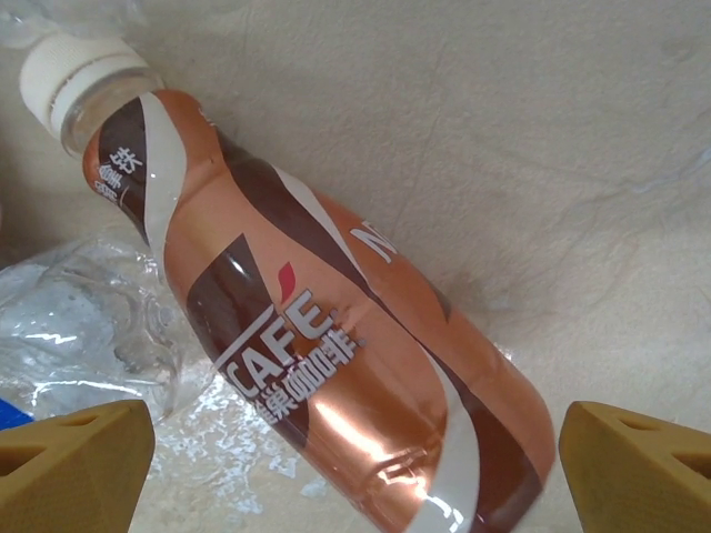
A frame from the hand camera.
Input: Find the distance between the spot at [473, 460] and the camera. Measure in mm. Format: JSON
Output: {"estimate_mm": 95}
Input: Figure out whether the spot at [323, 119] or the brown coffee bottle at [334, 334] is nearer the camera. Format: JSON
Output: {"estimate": "brown coffee bottle at [334, 334]"}
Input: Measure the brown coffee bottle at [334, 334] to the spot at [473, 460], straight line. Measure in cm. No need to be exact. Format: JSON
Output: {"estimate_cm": 4}
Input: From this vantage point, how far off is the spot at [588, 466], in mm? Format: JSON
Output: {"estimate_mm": 83}
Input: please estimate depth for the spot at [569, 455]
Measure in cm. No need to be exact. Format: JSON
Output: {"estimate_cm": 9}
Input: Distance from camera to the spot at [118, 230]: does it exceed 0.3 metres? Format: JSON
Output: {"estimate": false}
